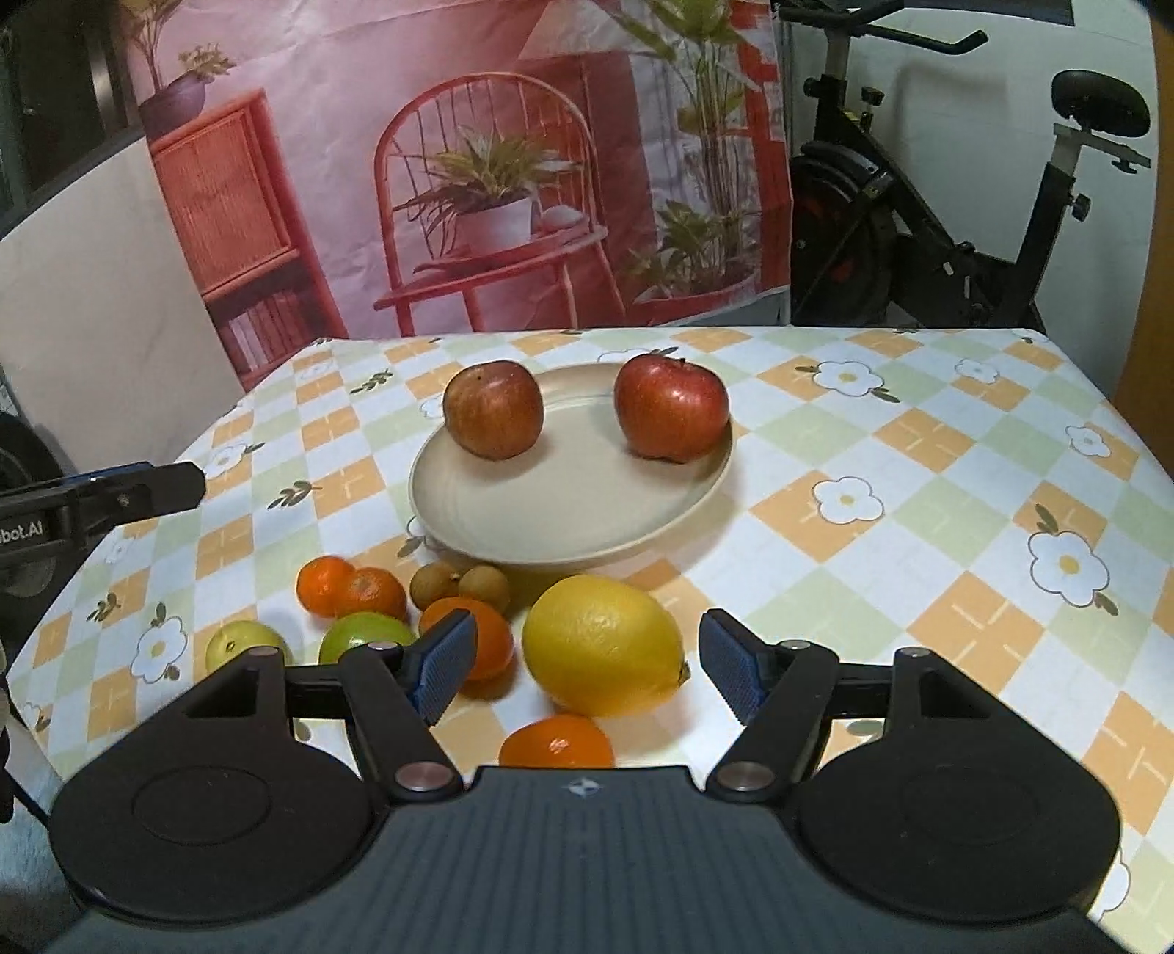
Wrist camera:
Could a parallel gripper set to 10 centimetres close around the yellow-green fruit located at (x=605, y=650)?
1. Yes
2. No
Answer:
1
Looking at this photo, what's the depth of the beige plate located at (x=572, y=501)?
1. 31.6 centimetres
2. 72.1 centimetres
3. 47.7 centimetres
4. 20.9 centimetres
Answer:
1
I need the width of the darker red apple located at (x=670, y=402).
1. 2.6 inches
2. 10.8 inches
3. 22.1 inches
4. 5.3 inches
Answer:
1
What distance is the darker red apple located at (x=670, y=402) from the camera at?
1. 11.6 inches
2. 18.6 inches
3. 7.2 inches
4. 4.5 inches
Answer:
1
